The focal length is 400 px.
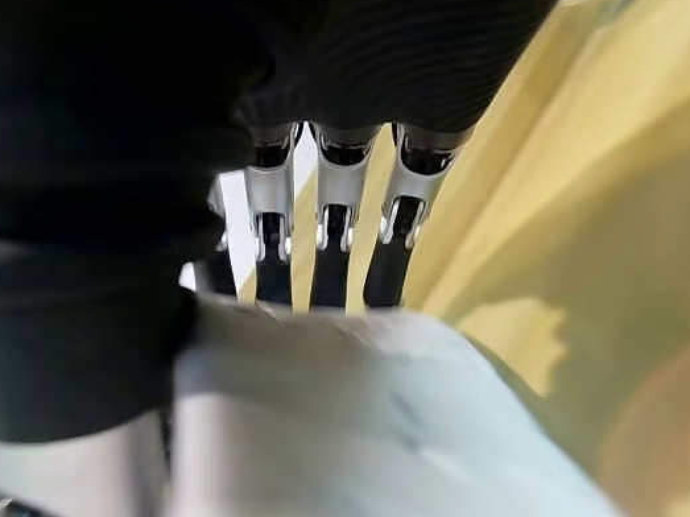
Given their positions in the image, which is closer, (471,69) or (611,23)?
(471,69)

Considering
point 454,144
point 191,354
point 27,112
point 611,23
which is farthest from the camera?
point 611,23

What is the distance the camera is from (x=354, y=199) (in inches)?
5.27

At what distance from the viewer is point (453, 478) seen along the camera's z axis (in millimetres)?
73

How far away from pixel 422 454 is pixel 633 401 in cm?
4.6

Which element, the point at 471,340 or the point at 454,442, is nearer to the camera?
the point at 454,442

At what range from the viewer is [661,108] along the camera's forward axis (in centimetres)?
9.7

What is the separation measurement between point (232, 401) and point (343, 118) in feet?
0.18

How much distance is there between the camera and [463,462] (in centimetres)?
7.6

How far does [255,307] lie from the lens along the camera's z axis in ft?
0.27

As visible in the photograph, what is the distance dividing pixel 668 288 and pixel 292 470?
0.08m

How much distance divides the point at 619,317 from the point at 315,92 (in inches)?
3.17

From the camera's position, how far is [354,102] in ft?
0.24

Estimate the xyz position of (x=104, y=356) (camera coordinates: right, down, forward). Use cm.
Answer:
(-3.2, 1.3, 5.0)

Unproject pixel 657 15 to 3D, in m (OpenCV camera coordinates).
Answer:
(0.075, -0.059, 0.105)

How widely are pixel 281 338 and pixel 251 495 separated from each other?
1.09 inches

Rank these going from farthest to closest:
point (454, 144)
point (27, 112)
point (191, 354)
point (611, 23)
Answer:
point (611, 23), point (454, 144), point (191, 354), point (27, 112)

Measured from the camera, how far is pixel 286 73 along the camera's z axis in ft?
0.20

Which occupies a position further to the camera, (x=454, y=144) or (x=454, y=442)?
(x=454, y=144)

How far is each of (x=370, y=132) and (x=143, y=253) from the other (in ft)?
0.22

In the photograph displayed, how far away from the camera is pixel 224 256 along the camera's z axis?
14.0cm

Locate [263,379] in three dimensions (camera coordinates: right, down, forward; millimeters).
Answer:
(-15, 22, 69)

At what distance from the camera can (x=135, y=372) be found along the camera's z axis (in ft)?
0.18
